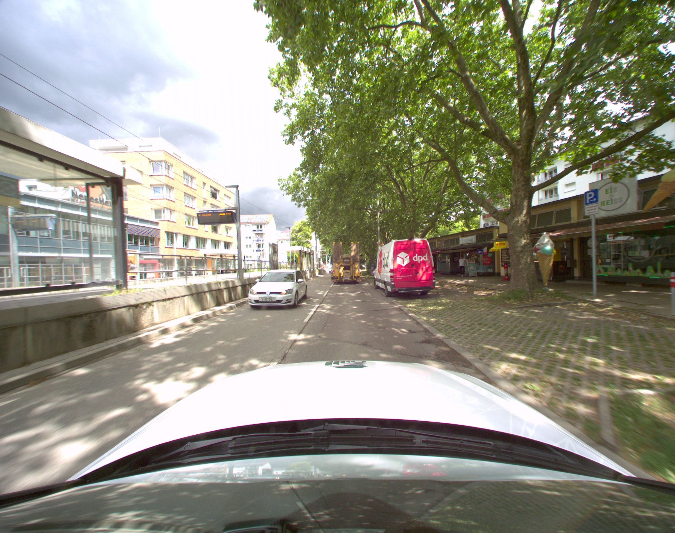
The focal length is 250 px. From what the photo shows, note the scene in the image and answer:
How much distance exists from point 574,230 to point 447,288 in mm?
5854

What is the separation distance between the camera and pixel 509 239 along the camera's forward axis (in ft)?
30.1

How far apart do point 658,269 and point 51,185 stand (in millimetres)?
17845

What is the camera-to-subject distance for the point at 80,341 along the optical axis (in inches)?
175

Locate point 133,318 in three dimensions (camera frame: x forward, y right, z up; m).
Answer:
(5.47, -4.52, -1.16)

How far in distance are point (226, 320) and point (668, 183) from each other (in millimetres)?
15056

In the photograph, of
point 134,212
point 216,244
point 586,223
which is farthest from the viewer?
point 216,244

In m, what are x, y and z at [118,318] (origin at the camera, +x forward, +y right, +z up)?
(5.17, -4.57, -1.09)

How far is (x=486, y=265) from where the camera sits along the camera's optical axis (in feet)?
65.6

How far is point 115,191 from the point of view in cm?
541

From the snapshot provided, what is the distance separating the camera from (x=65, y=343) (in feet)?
13.7

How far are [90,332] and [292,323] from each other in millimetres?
3963

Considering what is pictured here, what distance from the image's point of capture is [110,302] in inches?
196

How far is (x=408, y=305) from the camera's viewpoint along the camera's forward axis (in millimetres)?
9315

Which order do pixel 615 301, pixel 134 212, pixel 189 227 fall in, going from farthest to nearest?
pixel 189 227, pixel 134 212, pixel 615 301

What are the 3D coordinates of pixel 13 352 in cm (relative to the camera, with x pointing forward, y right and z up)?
(354, -461, -121)

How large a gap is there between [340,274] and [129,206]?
27.5 meters

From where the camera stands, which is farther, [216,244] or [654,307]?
[216,244]

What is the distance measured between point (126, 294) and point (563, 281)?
16.9 metres

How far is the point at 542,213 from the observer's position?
14.1 metres

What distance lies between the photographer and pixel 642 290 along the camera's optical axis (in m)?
8.32

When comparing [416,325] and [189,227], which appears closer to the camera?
[416,325]

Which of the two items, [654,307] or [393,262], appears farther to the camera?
[393,262]
